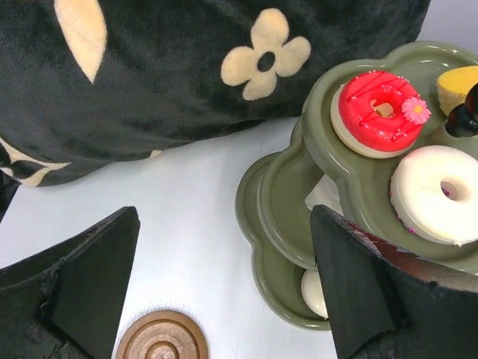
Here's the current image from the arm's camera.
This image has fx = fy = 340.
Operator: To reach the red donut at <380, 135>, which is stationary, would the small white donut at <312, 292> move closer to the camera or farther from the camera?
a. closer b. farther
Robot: a
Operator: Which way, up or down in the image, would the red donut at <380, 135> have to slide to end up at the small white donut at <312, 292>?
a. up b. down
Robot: b
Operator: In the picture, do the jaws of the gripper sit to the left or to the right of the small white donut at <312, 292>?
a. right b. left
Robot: b
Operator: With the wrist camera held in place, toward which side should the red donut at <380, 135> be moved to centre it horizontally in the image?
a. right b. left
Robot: b
